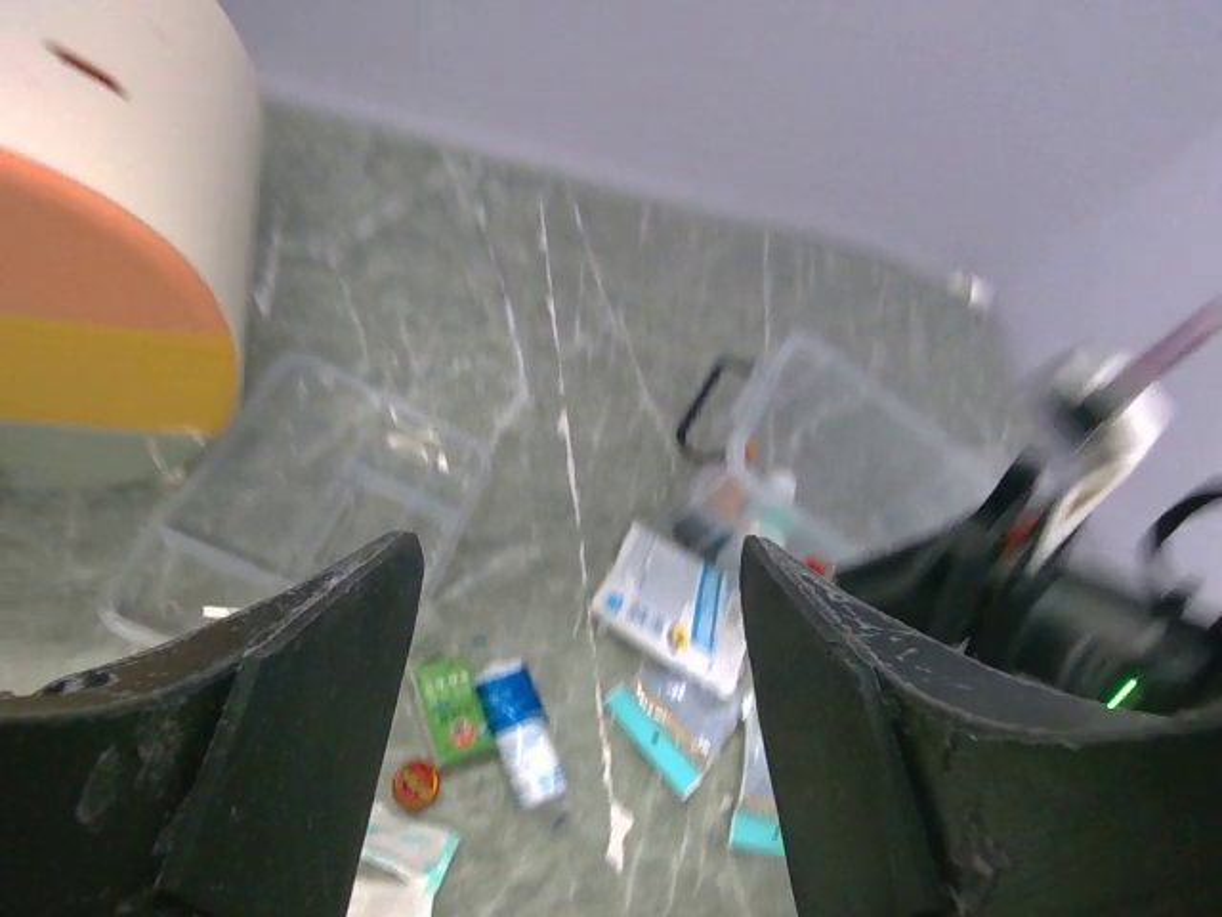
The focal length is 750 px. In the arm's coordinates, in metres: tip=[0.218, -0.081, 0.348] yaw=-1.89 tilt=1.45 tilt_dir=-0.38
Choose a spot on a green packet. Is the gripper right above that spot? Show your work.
Green packet: pixel (461, 734)
Spot straight below the gripper: (351, 795)
Offset right in the image ≈ 0.052 m
Offset up in the image ≈ 0.034 m
Image right, in the arm's axes = (cos(yaw), sin(yaw)) = (cos(-1.89), sin(-1.89)) = (-0.314, -0.949)
Image up, in the arm's axes = (-sin(yaw), cos(yaw)) = (0.949, -0.314)
Move = offset right * image right + offset up * image up = 0.052 * (-0.314, -0.949) + 0.034 * (0.949, -0.314) = (0.016, -0.060) m
Goal = tip + move = (0.218, -0.081) + (0.016, -0.060) = (0.234, -0.141) m
Length of the move = sqrt(0.016^2 + (-0.060)^2) = 0.062 m
Lined up (within 0.02 m)? 0.062 >= 0.02, so no
